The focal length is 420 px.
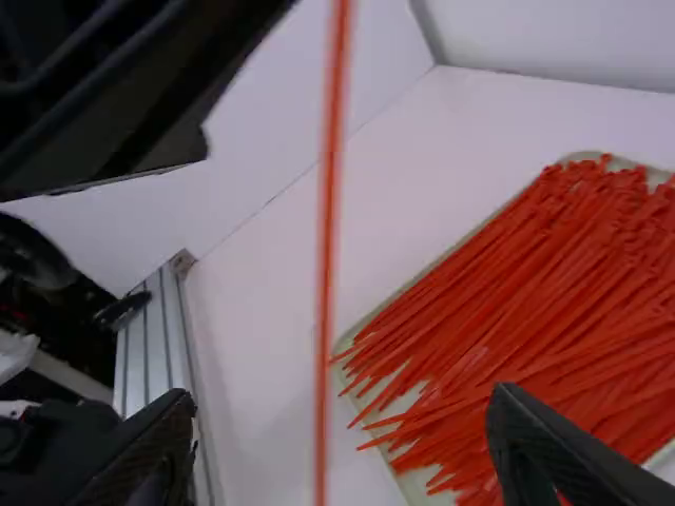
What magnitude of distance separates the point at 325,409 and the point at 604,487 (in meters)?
0.396

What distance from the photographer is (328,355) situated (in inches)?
18.42

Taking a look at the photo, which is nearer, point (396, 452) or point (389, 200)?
point (396, 452)

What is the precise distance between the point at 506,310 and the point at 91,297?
162.4cm

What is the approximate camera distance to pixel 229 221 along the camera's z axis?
0.800 meters

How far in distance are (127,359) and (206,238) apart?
266mm

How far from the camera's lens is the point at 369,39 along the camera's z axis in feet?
2.480

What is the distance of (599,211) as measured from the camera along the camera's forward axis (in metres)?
0.399

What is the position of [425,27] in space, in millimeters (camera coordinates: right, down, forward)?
(166, -442, 788)

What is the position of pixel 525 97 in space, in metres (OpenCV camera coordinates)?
(0.274, -0.236, 0.602)

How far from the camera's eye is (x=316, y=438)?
40.9cm

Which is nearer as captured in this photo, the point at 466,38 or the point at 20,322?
the point at 466,38

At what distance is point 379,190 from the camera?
63.9 centimetres

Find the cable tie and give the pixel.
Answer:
(332, 210)

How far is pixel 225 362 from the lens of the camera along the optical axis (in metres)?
0.560

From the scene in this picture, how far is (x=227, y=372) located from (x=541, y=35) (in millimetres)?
650

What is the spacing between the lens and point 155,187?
0.723 m

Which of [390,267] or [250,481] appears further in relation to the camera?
[390,267]
